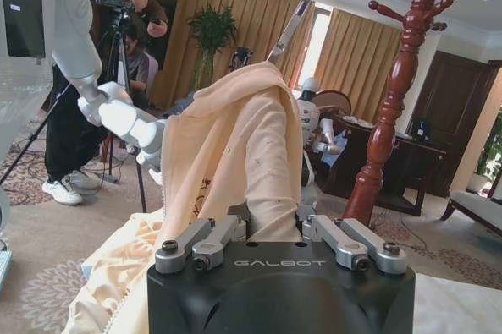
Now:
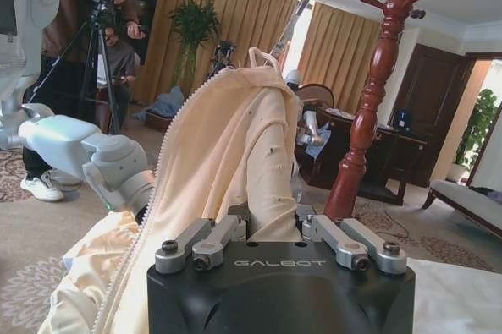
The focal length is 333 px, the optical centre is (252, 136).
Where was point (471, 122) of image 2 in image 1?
[493, 131]
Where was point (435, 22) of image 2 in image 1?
[456, 29]
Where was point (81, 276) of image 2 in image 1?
[99, 287]
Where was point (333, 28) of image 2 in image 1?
[351, 34]
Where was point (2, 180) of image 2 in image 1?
[24, 183]
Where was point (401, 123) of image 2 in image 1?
[420, 132]
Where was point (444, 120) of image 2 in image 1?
[465, 129]
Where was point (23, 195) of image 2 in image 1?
[44, 198]
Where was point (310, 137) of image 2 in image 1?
[326, 145]
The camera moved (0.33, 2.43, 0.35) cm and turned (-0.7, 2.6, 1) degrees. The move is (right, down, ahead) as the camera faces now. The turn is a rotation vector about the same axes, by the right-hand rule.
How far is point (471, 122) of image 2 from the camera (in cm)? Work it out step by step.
Same point in image 1: (493, 131)
Lens distortion: small
Without the rotation = (493, 131) rotated by (0.7, -2.6, -1) degrees = (471, 123)
Shift in y = 123 − 122 = 1 px, too small to triangulate
Depth by eye ≈ 514.3 cm
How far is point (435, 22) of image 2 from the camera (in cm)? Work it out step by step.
Same point in image 1: (456, 29)
Lens distortion: small
Without the rotation = (456, 29) rotated by (0.7, -2.6, -1) degrees = (435, 24)
Shift in y = 24 − 22 = 2 px, too small to triangulate
Depth by eye ≈ 480.7 cm
